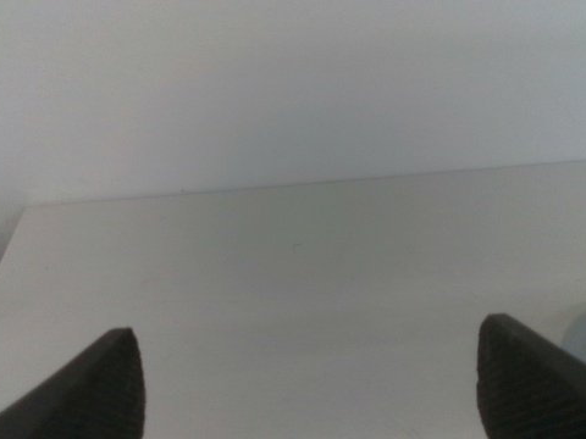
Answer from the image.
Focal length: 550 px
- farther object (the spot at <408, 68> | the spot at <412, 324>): spot at <408, 68>
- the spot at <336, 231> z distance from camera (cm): 58
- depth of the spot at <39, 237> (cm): 59
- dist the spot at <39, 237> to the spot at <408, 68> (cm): 44
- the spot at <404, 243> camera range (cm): 57
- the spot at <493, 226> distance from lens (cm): 59
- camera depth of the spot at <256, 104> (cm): 61
